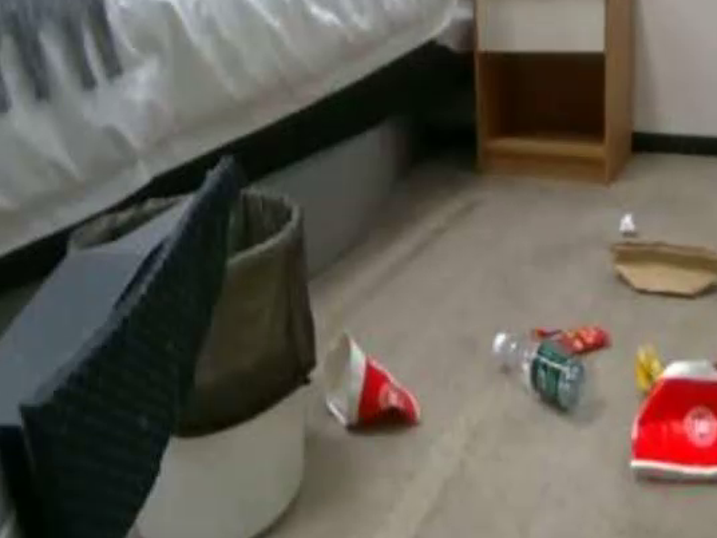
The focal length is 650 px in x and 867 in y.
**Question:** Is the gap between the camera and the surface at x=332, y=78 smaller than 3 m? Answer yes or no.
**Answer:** Yes.

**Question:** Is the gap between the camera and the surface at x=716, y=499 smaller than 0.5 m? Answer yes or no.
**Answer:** No.

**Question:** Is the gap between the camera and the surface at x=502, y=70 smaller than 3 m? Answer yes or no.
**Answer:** Yes.

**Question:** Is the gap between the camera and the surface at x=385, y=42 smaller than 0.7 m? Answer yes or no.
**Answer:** No.

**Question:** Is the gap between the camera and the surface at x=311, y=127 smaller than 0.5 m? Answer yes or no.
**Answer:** No.

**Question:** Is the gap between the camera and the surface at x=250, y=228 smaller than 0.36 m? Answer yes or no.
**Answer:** No.

